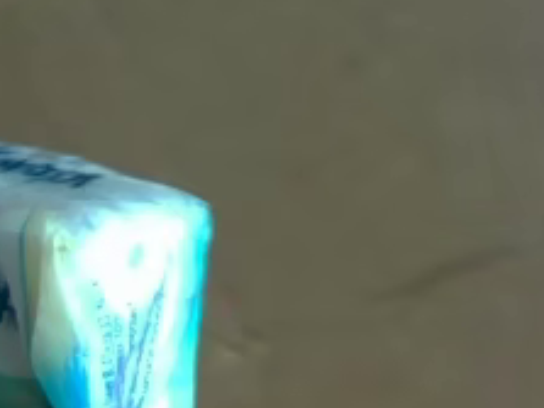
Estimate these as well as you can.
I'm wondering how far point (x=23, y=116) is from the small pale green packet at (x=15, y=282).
6.2 inches
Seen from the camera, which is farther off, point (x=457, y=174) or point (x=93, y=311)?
point (x=457, y=174)
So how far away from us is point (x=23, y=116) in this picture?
9.2 inches
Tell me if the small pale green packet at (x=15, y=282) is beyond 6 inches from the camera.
nope
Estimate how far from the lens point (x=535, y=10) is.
8.1 inches
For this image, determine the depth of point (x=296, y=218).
9.4 inches
